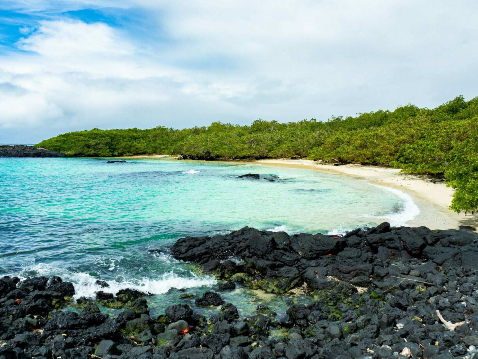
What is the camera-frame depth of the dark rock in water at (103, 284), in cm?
773.0
